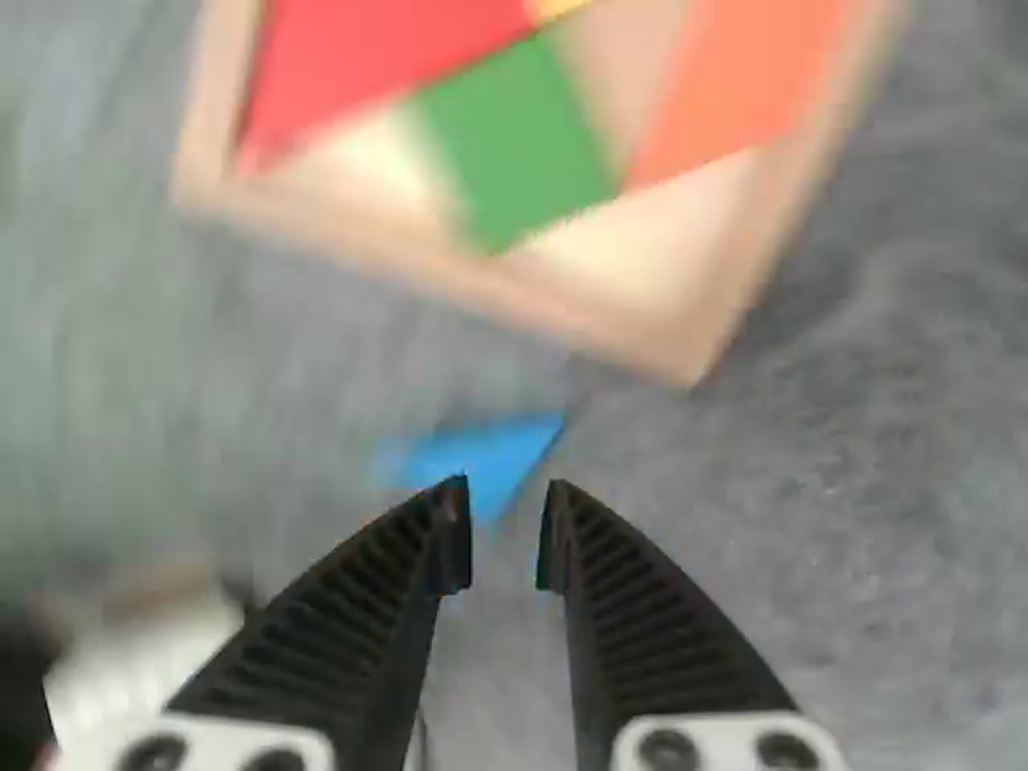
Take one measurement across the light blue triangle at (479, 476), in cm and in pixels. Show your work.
True size ≈ 2.6 cm
Edges: (471, 427), (488, 524)
Size in pixels = √((488 - 471)² + (524 - 427)²) = 98 px
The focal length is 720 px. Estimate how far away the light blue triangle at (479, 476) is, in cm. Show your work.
Depth = focal length · true size / size in pixels = 720 · 2.6 / 98 = 19.1 cm
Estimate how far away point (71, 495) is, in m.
0.188
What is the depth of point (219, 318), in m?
0.169
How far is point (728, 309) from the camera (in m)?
0.160
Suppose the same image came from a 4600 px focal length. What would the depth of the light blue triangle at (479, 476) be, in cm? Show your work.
Depth = focal length · true size / size in pixels = 4600 · 2.6 / 98 = 122.0 cm
